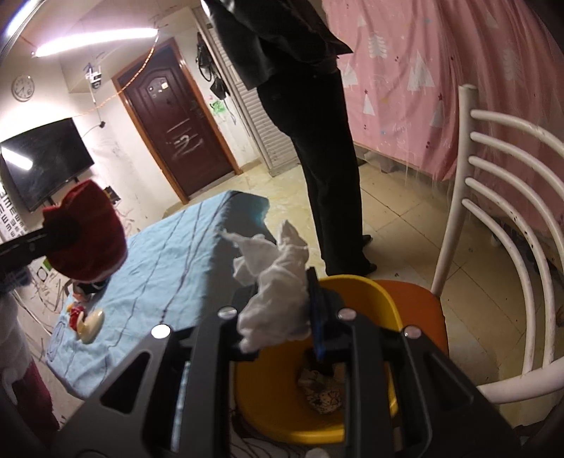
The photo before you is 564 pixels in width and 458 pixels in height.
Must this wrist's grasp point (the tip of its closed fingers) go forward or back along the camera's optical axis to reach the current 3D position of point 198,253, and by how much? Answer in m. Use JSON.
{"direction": "forward", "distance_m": 0.139}

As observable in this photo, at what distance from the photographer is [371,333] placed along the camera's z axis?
66 millimetres

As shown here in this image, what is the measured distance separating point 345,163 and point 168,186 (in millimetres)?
2631

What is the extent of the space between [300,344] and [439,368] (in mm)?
405

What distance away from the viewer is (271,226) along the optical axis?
1615 millimetres

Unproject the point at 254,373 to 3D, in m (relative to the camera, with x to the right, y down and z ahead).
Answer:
(-0.047, 0.225, 0.260)

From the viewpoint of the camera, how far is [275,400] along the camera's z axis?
0.26 meters

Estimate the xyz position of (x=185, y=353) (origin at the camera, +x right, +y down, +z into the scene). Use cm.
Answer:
(-3.9, 5.0, 6.5)

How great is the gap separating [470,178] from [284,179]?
6.498 ft

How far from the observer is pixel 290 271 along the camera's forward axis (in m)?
0.10

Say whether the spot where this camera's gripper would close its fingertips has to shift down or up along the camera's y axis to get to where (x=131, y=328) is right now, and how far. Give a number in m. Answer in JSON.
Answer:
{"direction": "down", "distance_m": 0.100}

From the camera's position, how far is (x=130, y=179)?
82.66 inches

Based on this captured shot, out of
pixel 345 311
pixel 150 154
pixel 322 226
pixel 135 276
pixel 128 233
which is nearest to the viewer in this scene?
pixel 345 311

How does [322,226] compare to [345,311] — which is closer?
[345,311]

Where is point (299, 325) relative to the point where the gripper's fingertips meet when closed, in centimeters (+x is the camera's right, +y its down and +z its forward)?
(0.5, 0.9, -4.1)

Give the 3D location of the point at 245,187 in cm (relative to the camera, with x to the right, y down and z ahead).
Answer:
(-45.9, -37.4, 236.9)

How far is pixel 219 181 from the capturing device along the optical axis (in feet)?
9.17

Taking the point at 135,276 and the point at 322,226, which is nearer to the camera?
the point at 135,276

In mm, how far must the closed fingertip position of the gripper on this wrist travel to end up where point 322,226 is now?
792

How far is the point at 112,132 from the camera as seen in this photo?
1.91m

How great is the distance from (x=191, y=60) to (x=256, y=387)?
2.88 meters

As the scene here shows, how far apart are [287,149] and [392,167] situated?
1.14m

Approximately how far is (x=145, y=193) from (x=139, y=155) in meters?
0.52

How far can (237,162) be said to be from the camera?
2.75 metres

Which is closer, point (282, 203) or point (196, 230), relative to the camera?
point (196, 230)

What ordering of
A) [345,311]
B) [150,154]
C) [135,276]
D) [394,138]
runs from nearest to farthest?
1. [345,311]
2. [135,276]
3. [394,138]
4. [150,154]

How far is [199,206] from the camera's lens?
386mm
